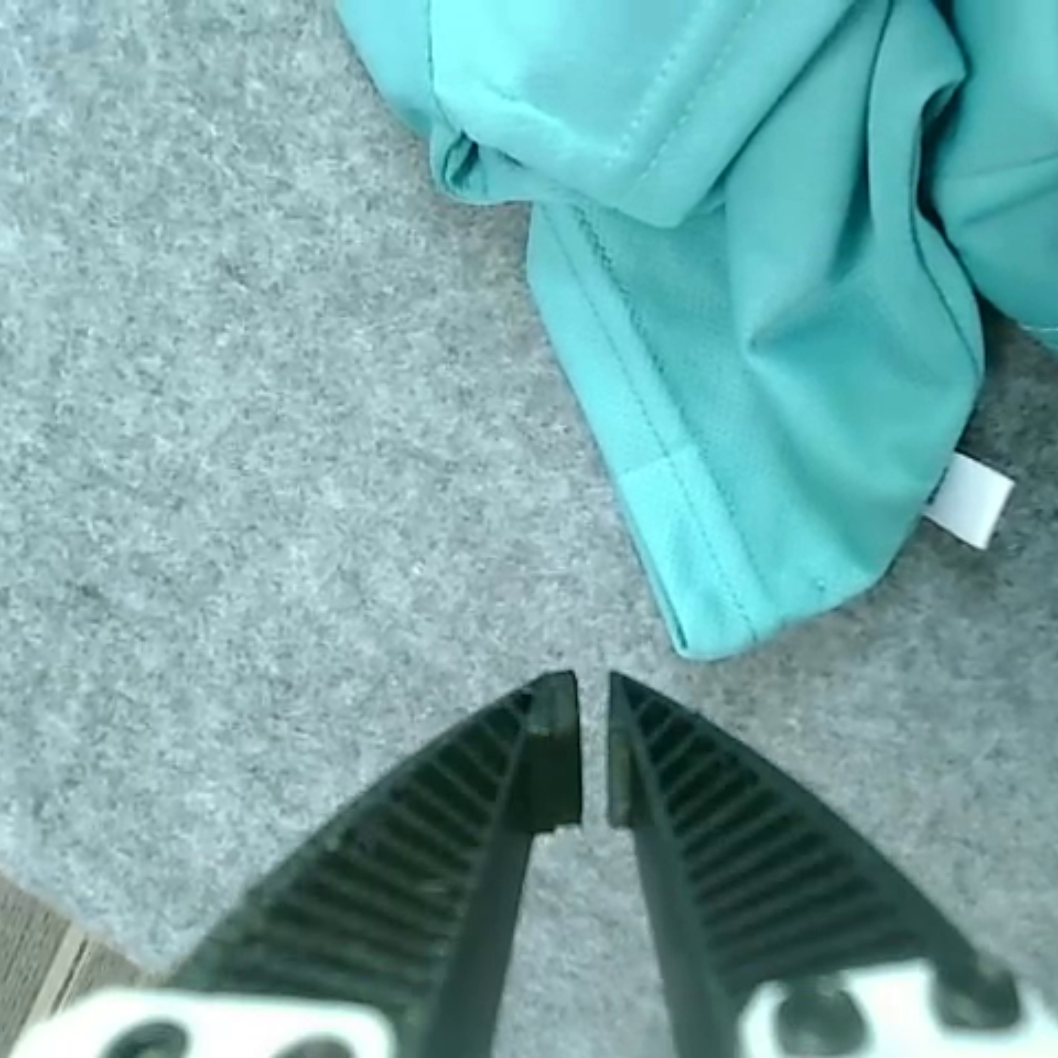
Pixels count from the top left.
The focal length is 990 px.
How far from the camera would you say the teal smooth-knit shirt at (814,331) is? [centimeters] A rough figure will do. About 18 cm.
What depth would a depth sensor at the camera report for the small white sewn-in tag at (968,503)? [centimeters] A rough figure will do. About 18 cm.
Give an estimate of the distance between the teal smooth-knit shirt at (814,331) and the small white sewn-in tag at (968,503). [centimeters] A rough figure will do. About 4 cm.
